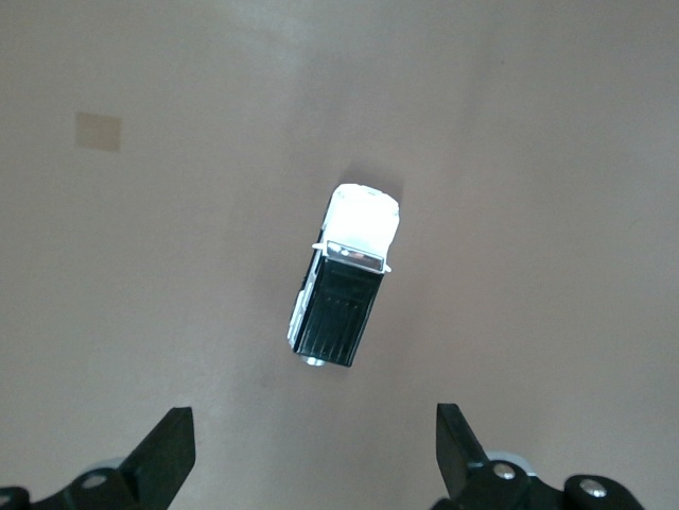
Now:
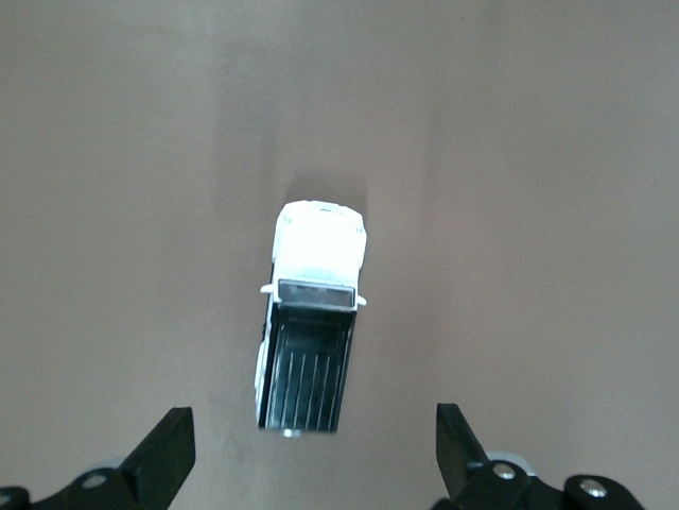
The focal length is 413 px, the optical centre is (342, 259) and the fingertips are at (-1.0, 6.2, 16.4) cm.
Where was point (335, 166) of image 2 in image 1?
[383, 161]
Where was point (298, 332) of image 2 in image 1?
[336, 282]
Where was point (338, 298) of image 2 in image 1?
[371, 262]
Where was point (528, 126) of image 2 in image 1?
[540, 156]
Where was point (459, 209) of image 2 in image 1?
[474, 214]
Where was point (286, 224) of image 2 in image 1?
[340, 199]
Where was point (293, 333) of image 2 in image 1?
[333, 282]
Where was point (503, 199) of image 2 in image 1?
[510, 212]
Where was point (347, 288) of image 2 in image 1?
[378, 257]
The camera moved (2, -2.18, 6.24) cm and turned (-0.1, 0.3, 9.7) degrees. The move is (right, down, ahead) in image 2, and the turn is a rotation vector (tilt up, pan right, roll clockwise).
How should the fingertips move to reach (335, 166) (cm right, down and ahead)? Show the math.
Match in image 1: (383, 161)
Lens distortion: small
With the camera's turn undone = (383, 161) rotated by (0.1, -0.3, -9.7) degrees = (364, 155)
Disparity in x = 364 − 335 = 29 px
Pixels from centre = 364 − 342 = 22 px
Depth = (focal length × move right − pixels from centre × move ahead) / disparity = (413 × 2 − 22 × 6.24) / 29 = (826 − 137.28) / 29 = 688.72 / 29 = 23.7 cm
Right of the camera = (x − centre x) × depth / focal length = (335 − 342) × 23.7 / 413 = -0.4 cm
Down from the camera = (y − centre y) × depth / focal length = (166 − 259) × 23.7 / 413 = -5.3 cm
Offset = (right, down, depth) − fingertips = (-0.4, -5.3, 23.7) − (-1.0, 6.2, 16.4) = (0.6, -11.5, 7.3) cm
Between the fingers? no
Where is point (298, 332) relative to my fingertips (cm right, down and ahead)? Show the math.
Match in image 1: (336, 282)
Lens distortion: small
With the camera's turn undone = (336, 282) rotated by (0.1, -0.3, -9.7) degrees = (338, 282)
Disparity in y = 282 − 332 = -50 px
Pixels from centre = 282 − 259 = 23 px
Depth = (focal length × move down − pixels from centre × move ahead) / disparity = (413 × (-2.18) − 23 × 6.24) / (-50) = (-900.34 − 143.52) / (-50) = -1043.86 / (-50) = 20.9 cm
Right of the camera = (x − centre x) × depth / focal length = (298 − 342) × 20.9 / 413 = -2.2 cm
Down from the camera = (y − centre y) × depth / focal length = (332 − 259) × 20.9 / 413 = 3.7 cm
Offset = (right, down, depth) − fingertips = (-2.2, 3.7, 20.9) − (-1.0, 6.2, 16.4) = (-1.2, -2.5, 4.5) cm
Between the fingers? no
